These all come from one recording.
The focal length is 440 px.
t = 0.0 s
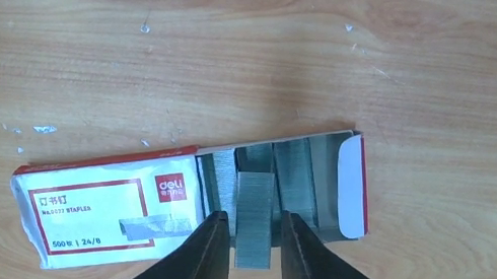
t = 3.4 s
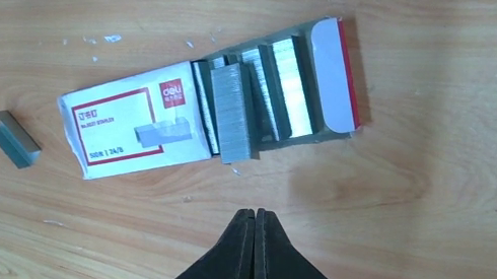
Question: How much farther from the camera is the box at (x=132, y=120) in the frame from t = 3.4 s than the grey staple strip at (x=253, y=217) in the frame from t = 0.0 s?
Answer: 3.1 cm.

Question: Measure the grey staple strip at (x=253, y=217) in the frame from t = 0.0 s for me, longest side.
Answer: ~3.3 cm.

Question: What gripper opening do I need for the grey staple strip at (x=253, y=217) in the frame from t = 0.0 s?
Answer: ~1.2 cm.

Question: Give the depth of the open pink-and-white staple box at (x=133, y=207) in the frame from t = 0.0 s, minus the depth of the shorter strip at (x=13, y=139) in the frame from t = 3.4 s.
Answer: -6.2 cm.

